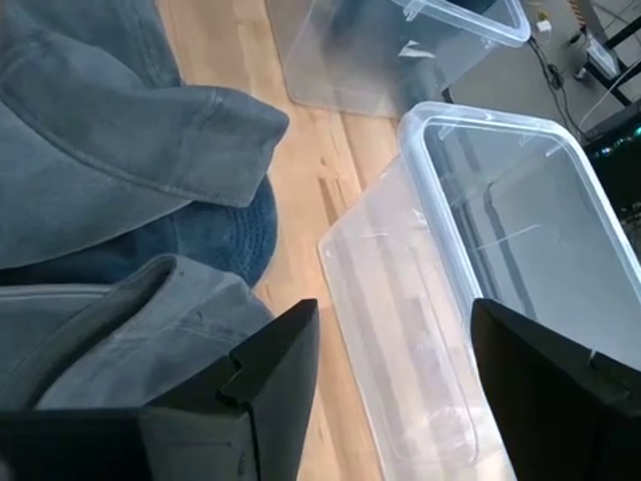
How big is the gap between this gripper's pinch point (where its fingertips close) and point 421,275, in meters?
0.14

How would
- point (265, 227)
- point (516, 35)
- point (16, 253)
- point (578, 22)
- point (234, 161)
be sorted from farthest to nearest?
point (578, 22) > point (516, 35) > point (265, 227) > point (234, 161) > point (16, 253)

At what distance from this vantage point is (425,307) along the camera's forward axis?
25.0cm

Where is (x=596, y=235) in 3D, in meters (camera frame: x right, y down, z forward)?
(0.206, -0.004, 0.303)

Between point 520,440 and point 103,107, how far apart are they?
8.66 inches

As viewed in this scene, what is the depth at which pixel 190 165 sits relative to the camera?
0.796ft

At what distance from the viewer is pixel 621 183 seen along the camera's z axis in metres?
2.31

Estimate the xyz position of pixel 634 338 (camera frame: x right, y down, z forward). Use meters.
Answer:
(0.227, 0.071, 0.289)

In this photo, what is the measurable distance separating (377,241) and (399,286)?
0.04 m

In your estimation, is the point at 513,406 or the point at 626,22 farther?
the point at 626,22

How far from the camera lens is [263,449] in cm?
6.4

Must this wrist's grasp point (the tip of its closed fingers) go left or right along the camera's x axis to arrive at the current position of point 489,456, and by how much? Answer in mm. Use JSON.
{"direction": "right", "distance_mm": 70}

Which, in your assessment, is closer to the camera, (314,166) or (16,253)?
(16,253)

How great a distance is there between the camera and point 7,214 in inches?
8.15

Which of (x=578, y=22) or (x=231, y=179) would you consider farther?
(x=578, y=22)

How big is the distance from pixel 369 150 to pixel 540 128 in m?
0.17

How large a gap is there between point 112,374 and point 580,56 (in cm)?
383.0

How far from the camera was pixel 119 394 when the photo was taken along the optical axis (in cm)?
21.6

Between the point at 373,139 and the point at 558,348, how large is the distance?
37.8 cm

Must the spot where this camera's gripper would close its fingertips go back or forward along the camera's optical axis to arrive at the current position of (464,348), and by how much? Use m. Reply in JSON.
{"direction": "forward", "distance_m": 0.117}

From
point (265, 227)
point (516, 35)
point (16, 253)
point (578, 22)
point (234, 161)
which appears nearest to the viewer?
point (16, 253)

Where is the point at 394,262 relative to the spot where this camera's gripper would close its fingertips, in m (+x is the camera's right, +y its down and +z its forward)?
(0.026, -0.005, 0.162)

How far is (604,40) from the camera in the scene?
3287mm

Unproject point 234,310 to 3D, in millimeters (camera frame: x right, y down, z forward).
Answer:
(-49, 41, 258)

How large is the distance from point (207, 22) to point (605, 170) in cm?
270.2

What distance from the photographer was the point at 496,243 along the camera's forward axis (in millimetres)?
377

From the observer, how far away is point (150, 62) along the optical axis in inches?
11.31
